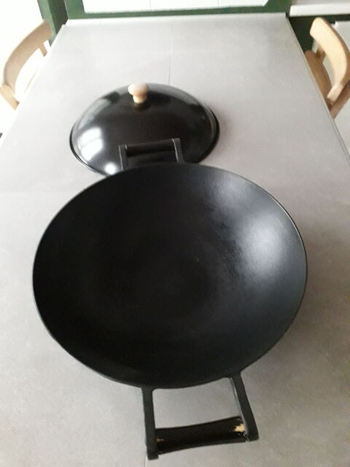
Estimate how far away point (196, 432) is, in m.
0.352
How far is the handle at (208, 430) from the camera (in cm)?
36.3
